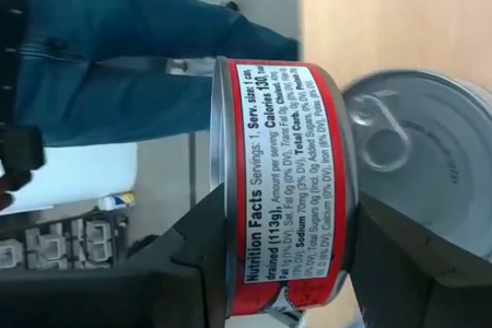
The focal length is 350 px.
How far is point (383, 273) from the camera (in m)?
0.075
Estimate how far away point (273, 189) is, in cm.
8.4
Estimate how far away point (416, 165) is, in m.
0.133
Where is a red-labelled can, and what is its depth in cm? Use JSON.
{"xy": [282, 141], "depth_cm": 8.7}
